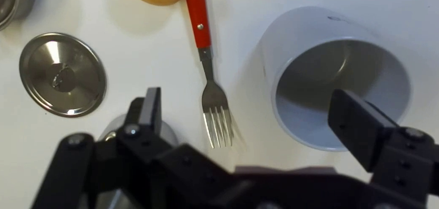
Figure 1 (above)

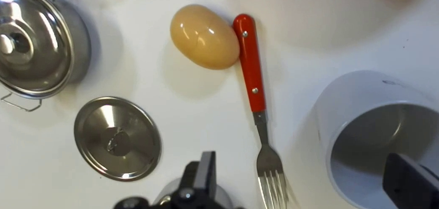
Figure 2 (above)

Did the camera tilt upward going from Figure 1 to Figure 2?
Yes
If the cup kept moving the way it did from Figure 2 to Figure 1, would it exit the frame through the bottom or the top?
The top
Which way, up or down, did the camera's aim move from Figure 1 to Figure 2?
Up
